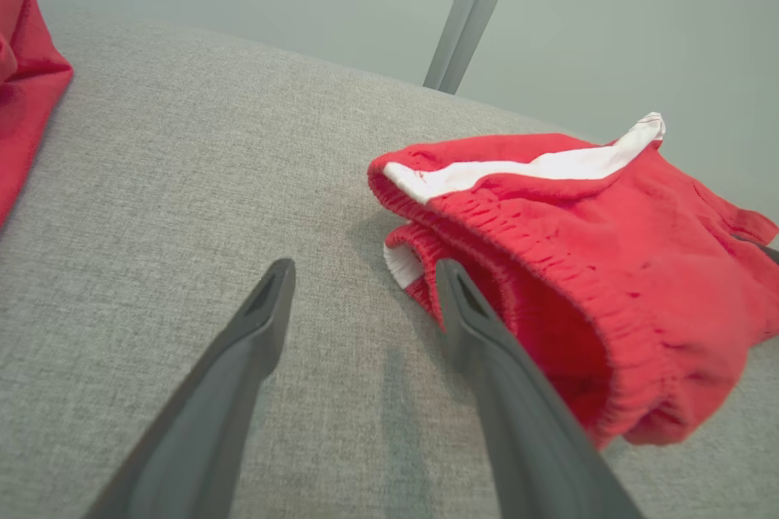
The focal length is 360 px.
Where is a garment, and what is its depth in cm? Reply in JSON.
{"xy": [667, 329], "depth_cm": 9.4}
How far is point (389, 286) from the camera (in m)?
0.149
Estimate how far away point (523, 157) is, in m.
0.192
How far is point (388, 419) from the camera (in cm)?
11.6
